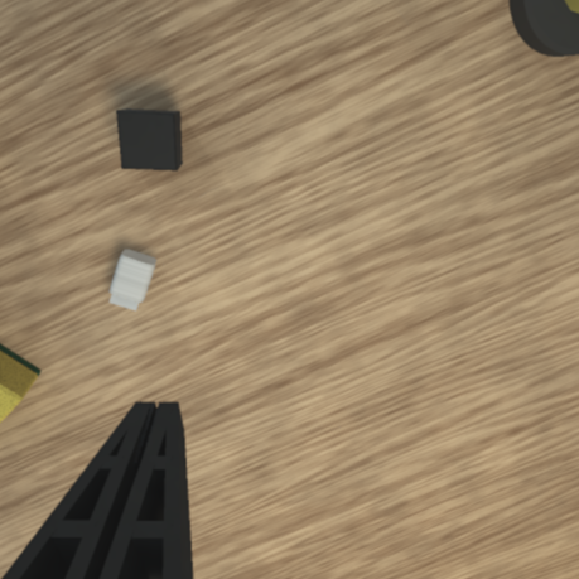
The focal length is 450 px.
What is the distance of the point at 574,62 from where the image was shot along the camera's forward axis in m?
0.319

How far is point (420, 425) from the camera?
0.441m

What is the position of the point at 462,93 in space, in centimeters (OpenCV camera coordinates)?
(12.4, -14.0, 31.9)

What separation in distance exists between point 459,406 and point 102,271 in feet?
1.144

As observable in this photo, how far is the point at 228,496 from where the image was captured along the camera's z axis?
450 mm

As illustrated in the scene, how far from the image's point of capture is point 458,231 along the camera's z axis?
0.362 metres

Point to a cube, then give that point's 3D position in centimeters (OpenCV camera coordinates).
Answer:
(149, 139), at (-8.7, -9.3, 27.6)

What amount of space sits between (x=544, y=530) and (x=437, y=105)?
1.663ft

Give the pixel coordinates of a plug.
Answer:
[131,279]

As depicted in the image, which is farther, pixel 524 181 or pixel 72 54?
pixel 524 181

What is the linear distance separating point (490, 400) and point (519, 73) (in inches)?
11.49

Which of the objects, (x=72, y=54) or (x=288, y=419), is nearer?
(x=72, y=54)

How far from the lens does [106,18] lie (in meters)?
0.277

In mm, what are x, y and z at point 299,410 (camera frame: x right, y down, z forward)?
(9, 113, 417)

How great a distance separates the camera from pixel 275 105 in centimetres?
30.8

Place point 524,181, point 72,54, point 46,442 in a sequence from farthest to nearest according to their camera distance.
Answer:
point 46,442, point 524,181, point 72,54

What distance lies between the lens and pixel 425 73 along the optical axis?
31.1cm

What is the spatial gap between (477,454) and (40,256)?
1.474 ft

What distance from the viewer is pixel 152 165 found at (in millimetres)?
282
